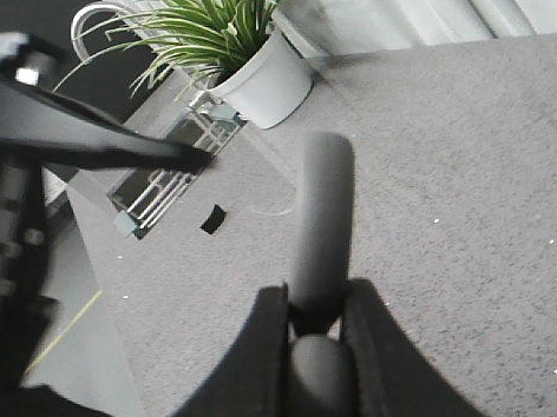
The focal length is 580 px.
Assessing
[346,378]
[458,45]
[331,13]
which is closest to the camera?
[346,378]

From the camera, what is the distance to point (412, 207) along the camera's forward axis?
61.5cm

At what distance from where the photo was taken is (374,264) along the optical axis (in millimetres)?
597

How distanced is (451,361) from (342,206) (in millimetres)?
385

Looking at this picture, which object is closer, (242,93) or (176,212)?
(242,93)

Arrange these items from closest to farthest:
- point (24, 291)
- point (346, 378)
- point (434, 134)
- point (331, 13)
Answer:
1. point (346, 378)
2. point (24, 291)
3. point (434, 134)
4. point (331, 13)

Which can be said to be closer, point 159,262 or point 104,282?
point 159,262

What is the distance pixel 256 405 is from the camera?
7.5 cm

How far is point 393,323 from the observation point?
3.73 inches

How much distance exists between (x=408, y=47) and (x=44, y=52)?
2.614ft

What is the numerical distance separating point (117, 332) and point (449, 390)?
938 mm

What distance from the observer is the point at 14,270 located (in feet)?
0.651

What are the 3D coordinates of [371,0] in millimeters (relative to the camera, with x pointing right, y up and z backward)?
(146, 329, -890)

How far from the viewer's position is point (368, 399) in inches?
3.02

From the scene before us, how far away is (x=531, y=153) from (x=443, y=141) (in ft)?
0.437

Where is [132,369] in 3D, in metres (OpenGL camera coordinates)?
(-0.198, -0.219, -0.829)

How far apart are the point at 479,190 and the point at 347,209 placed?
488 millimetres

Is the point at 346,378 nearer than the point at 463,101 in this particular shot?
Yes

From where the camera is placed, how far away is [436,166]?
0.633 metres

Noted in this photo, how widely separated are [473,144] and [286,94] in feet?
1.726

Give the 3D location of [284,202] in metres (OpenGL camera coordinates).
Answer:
(0.010, 0.010, -0.846)

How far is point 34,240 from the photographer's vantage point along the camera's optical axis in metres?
0.204

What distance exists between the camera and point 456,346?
0.453 meters
